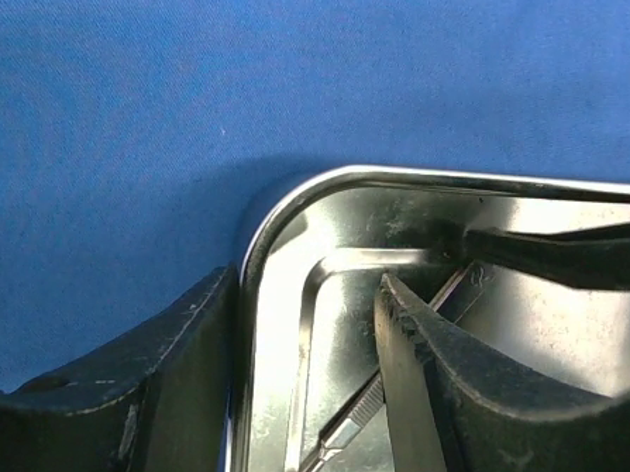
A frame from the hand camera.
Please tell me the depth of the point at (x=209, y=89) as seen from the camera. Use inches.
Roughly 6.1 inches.

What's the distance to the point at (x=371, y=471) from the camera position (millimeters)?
Roughly 206 millimeters.

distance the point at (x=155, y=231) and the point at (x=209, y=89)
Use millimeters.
Roughly 44 millimeters.

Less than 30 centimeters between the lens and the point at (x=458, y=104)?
Yes.

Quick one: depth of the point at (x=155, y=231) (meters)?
Roughly 0.159 meters.

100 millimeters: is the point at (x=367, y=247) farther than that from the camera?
Yes.

